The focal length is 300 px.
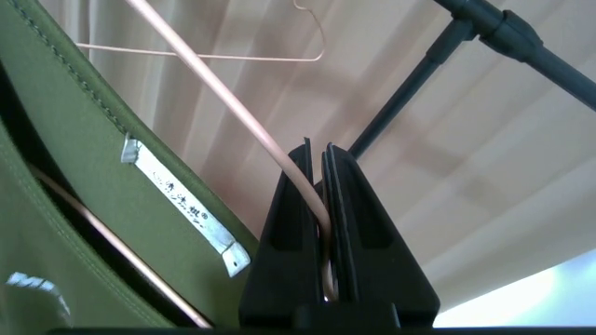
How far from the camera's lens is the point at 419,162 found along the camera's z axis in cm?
72.5

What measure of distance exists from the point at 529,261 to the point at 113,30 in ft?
4.044

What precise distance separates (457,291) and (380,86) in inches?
30.86

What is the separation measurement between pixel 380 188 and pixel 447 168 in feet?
0.555

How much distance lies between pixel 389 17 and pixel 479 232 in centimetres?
61.6

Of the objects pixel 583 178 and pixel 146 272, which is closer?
pixel 146 272

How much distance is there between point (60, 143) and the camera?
0.137 meters

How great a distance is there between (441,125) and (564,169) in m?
0.283

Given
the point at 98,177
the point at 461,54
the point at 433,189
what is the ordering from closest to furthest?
1. the point at 98,177
2. the point at 461,54
3. the point at 433,189

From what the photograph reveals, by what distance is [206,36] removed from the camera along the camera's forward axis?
662 mm

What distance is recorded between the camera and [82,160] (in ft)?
0.442

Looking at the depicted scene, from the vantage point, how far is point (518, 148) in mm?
643

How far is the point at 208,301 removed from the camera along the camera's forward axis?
134mm

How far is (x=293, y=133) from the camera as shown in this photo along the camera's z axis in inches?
30.13

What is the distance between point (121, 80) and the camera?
2.586ft

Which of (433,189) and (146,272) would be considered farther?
(433,189)

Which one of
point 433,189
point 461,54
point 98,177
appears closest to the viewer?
point 98,177

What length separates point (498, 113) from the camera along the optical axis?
0.610 m

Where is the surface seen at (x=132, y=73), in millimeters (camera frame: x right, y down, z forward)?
(-424, -243, 765)

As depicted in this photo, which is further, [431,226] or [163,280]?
[431,226]

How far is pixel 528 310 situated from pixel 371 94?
756 millimetres

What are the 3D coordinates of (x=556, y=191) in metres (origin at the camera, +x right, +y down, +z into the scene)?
(0.592, 0.053, 0.681)

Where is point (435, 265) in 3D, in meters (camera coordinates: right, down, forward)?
(0.434, 0.308, 0.944)
